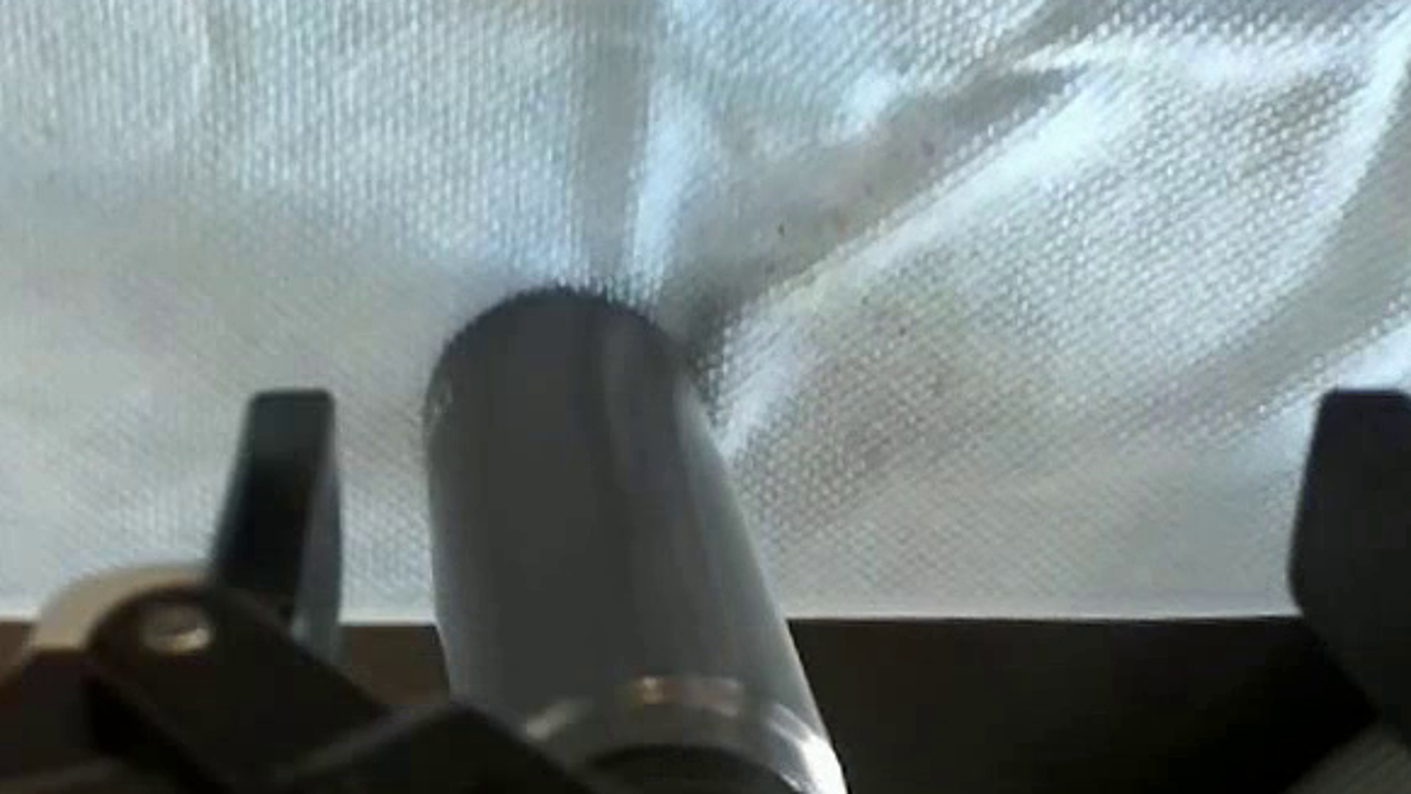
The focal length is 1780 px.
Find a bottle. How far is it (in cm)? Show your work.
Pixel: (586, 518)
Edges: (444, 651), (748, 534)
Span in the image = sqrt((748 - 444)^2 + (651 - 534)^2) = 326 px
Physical span: about 8.0 cm
Depth = focal length * physical span / span in the image = 1780 * 8.0 / 326 = 43.7 cm
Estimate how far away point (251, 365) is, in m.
0.542
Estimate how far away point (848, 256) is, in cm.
55.0
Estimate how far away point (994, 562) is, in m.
0.604
